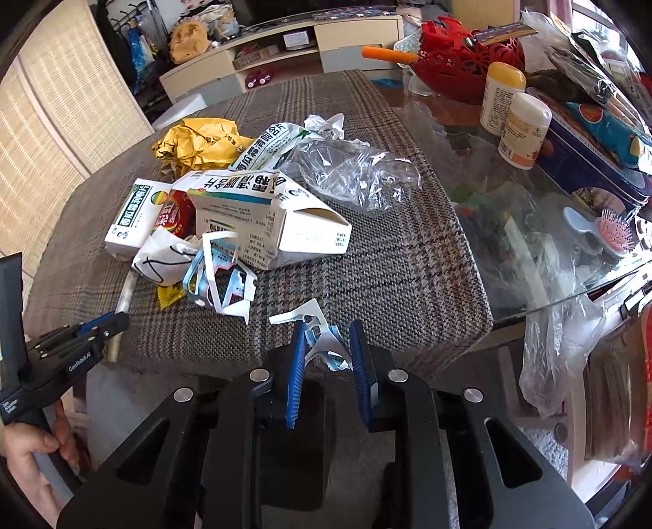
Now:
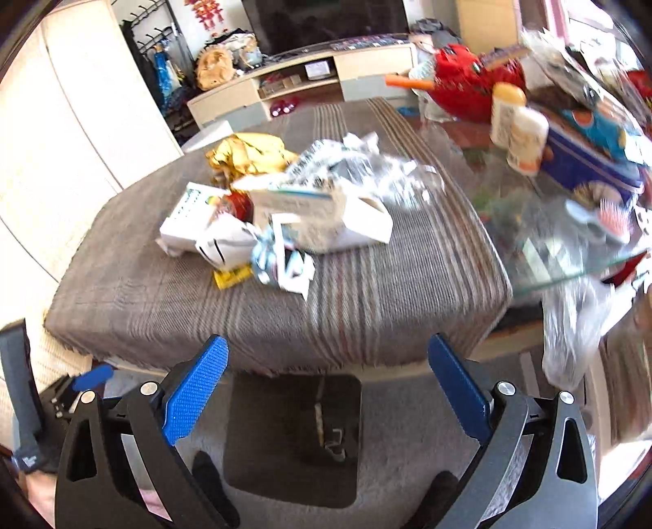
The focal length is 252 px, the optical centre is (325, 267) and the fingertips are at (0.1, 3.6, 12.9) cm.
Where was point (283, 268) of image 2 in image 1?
[217, 292]
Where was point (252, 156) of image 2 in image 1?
[198, 146]
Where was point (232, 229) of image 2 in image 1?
[164, 246]
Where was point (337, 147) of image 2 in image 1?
[296, 132]
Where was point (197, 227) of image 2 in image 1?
[142, 232]
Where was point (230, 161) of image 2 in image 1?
[175, 153]
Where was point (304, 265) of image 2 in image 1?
[245, 286]
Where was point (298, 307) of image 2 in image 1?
[240, 333]
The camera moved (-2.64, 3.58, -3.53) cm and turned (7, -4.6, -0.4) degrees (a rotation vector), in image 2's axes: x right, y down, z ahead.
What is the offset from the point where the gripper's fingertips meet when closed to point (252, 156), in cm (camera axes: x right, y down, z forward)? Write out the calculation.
In image 1: (198, 146)
Lens distortion: too large to triangulate
Depth ≈ 28.1 cm
Right of the camera ≈ -9.1 cm
Down from the camera ≈ -13.8 cm
Offset = (right, down, depth) − fingertips = (-9.1, -13.8, 28.1) − (0.1, 3.6, 12.9) = (-9.2, -17.4, 15.2) cm
Between the fingers? no
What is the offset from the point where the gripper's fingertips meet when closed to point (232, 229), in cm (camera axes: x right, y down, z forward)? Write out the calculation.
In image 1: (164, 246)
Lens distortion: significant, but it mostly cancels in the depth
Corrected for the turn = (164, 246) rotated by (-7, 4.6, 0.4) degrees = (192, 276)
Shift in y = 276 − 229 = 47 px
Pixels from centre = 276 − 267 = 9 px
Depth = (focal length × move down − pixels from centre × move ahead) / shift = (252 × 3.58 − 9 × (-3.53)) / 47 = (902.16 − (-31.77)) / 47 = 933.93 / 47 = 19.9 cm
Right of the camera ≈ -7.8 cm
Down from the camera ≈ -3.2 cm
Offset = (right, down, depth) − fingertips = (-7.8, -3.2, 19.9) − (0.1, 3.6, 12.9) = (-7.9, -6.8, 7.0) cm
Between the fingers? no
